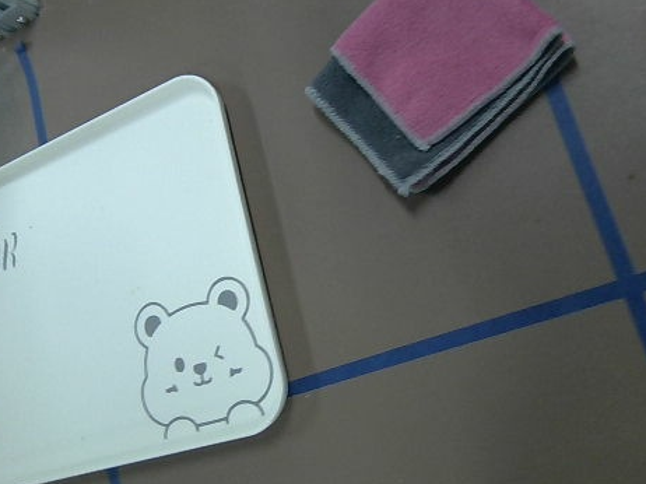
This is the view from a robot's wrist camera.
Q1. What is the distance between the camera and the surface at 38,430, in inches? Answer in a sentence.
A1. From where the picture was taken, the surface at 38,430 is about 20.6in away.

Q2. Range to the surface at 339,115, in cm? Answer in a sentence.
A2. The camera sees the surface at 339,115 at a depth of 42.2cm.

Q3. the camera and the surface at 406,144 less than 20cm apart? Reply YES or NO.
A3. NO

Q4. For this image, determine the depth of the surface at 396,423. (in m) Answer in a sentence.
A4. In camera coordinates, the surface at 396,423 has a depth of 0.394m.

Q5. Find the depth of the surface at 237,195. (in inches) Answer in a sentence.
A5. The surface at 237,195 appears at a camera distance of 18.0in.

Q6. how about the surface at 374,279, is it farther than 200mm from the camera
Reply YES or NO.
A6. YES

